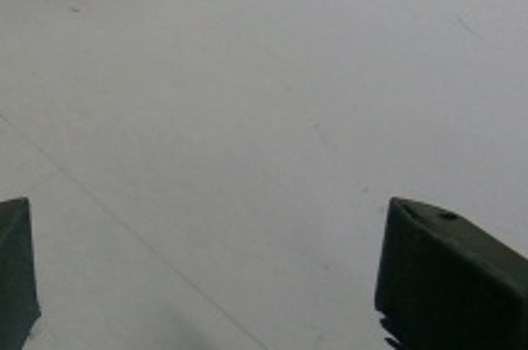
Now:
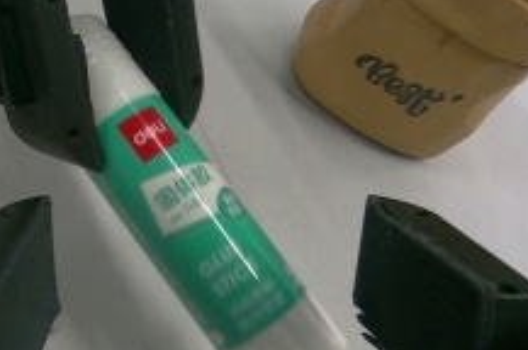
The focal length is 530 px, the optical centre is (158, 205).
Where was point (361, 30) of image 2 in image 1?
out of view
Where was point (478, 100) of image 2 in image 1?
out of view
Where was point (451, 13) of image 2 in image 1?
out of view
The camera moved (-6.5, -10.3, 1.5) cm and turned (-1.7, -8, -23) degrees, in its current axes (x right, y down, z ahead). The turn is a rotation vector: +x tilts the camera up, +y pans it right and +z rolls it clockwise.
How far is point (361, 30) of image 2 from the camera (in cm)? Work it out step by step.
In image 1: out of view, so can't triangulate
Estimated depth ≈ 19.5 cm
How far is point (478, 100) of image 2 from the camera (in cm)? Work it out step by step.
In image 1: out of view, so can't triangulate
Estimated depth ≈ 19.4 cm
